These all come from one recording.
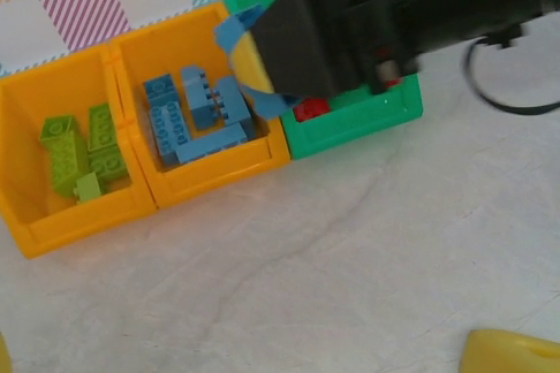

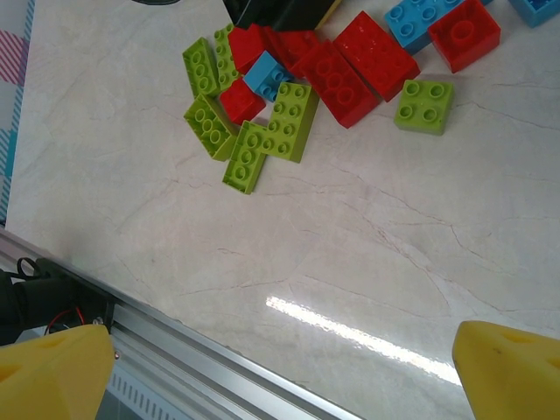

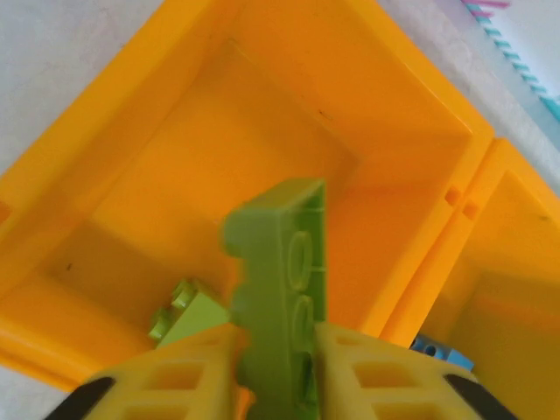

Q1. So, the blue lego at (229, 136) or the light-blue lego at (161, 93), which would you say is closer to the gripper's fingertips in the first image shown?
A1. The blue lego.

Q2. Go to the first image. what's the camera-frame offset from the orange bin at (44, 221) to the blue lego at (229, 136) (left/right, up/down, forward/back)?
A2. Right 154 millimetres / up 74 millimetres / forward 27 millimetres.

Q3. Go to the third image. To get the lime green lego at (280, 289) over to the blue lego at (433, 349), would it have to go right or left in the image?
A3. Right.

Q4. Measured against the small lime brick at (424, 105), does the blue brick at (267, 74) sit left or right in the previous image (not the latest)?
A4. Left.

